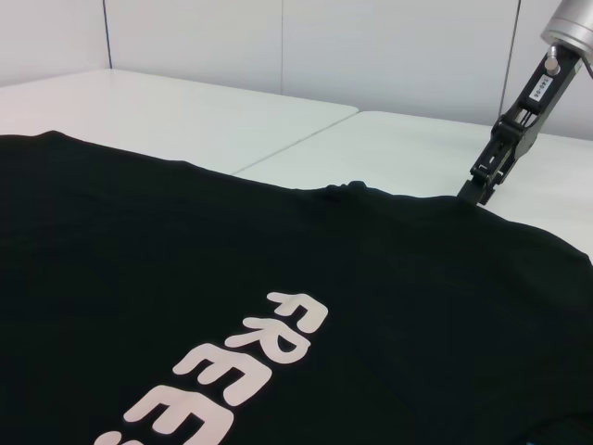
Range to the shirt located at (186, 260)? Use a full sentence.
Along the camera's viewing axis, the shirt located at (186, 260) is 44.0 centimeters out.
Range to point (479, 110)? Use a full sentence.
Along the camera's viewing axis, point (479, 110) is 85.0 centimeters out.
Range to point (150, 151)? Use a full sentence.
Along the camera's viewing axis, point (150, 151) is 68.7 centimeters out.
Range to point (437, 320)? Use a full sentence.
Along the camera's viewing axis, point (437, 320) is 37.2 centimeters out.
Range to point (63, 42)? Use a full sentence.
Along the camera's viewing axis, point (63, 42) is 102.7 centimeters out.
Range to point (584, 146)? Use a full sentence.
Along the camera's viewing axis, point (584, 146) is 74.3 centimeters out.
